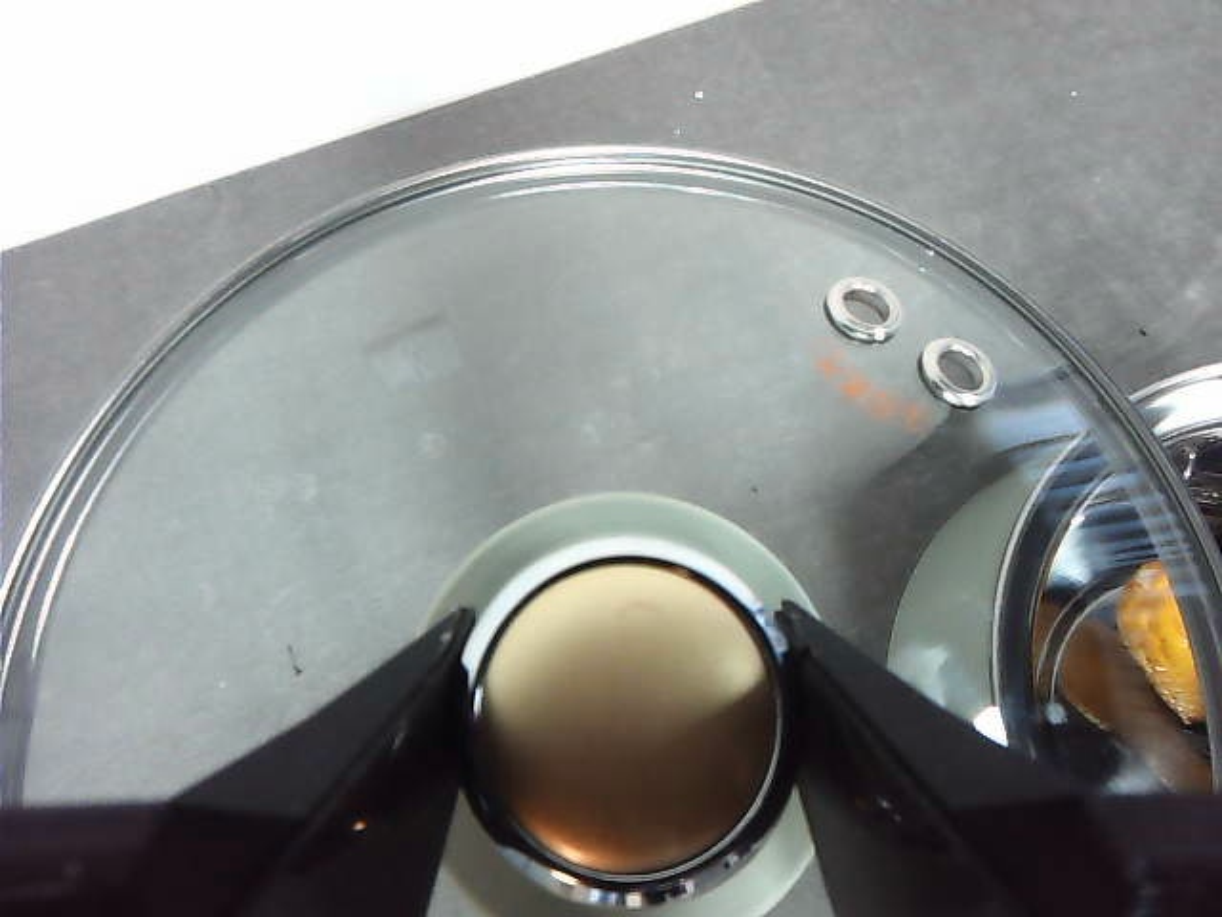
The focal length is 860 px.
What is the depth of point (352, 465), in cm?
45.3
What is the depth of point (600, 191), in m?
0.192
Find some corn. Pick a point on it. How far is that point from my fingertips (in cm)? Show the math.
Where the fingertips would meet: pixel (624, 634), depth ≈ 13.3 cm
Corn: pixel (1169, 640), depth ≈ 32.2 cm
Forward = object depth - fingertip depth = 32.2 - 13.3 = 18.9 cm
Right of the fingertips ≈ 20.1 cm
Down from the fingertips ≈ 4.0 cm
Straight-line distance = √(forward² + right² + down²) = √(18.9² + 20.1² + 4.0²) = 27.9 cm
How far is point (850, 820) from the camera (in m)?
0.096
